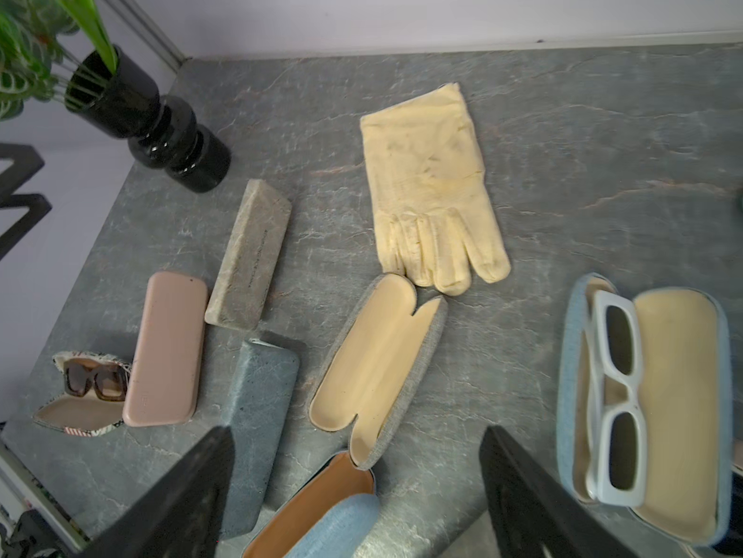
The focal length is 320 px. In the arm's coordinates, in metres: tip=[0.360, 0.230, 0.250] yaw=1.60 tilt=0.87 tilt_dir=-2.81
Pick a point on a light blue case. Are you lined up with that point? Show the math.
Light blue case: at (645, 403)
Spot straight below the gripper: (435, 410)
Error right in the image ≈ 0.160 m
Error up in the image ≈ 0.007 m
Image right, in the arm's axes = (cos(yaw), sin(yaw)) = (cos(1.60), sin(1.60)) = (-0.029, 1.000)
Image up, in the arm's axes = (-sin(yaw), cos(yaw)) = (-1.000, -0.029)
Move = error right · image right + error up · image up = 0.160 · (-0.029, 1.000) + 0.007 · (-1.000, -0.029) = (-0.012, 0.160) m
New position = tip + move = (0.360, 0.230) + (-0.012, 0.160) = (0.348, 0.390) m
Length of the move = √((-0.012)² + 0.160²) = 0.160 m
Lined up (within 0.02 m)? 0.160 ≥ 0.02, so no
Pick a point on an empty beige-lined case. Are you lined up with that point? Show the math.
Empty beige-lined case: at (375, 364)
Spot straight below the gripper: (435, 410)
Error right in the image ≈ -0.055 m
Error up in the image ≈ 0.041 m
Image right, in the arm's axes = (cos(yaw), sin(yaw)) = (cos(1.60), sin(1.60)) = (-0.029, 1.000)
Image up, in the arm's axes = (-sin(yaw), cos(yaw)) = (-1.000, -0.029)
Move = error right · image right + error up · image up = -0.055 · (-0.029, 1.000) + 0.041 · (-1.000, -0.029) = (-0.039, -0.056) m
New position = tip + move = (0.360, 0.230) + (-0.039, -0.056) = (0.321, 0.174) m
Length of the move = √((-0.039)² + (-0.056)²) = 0.068 m
Lined up (within 0.02 m)? 0.068 ≥ 0.02, so no
